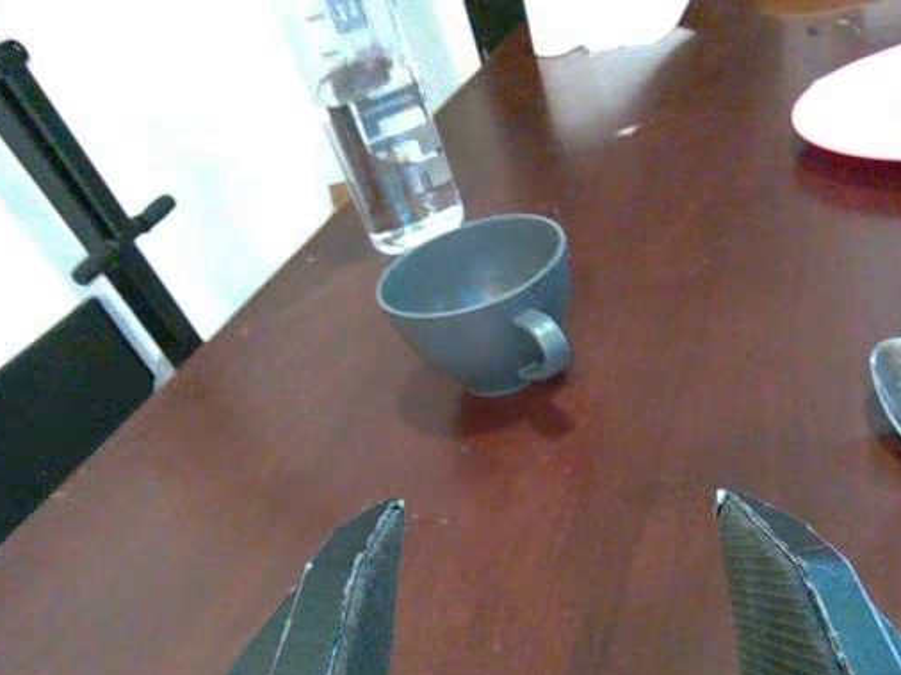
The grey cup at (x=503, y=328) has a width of 8.0 cm.
